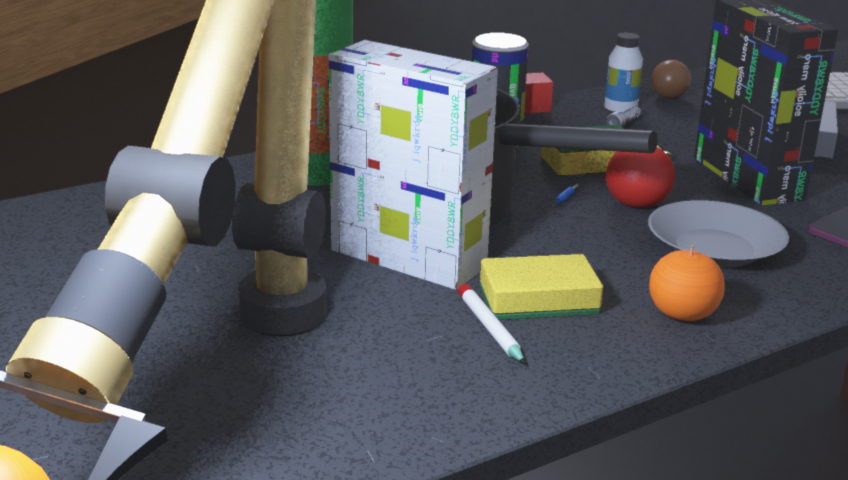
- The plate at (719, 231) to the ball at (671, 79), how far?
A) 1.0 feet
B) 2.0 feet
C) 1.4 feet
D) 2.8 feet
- C) 1.4 feet
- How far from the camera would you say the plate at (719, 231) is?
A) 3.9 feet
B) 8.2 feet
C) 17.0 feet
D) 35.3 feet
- A) 3.9 feet
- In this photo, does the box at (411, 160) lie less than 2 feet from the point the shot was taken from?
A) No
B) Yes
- A) No
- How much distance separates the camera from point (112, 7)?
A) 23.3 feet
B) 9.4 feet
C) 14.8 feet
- C) 14.8 feet
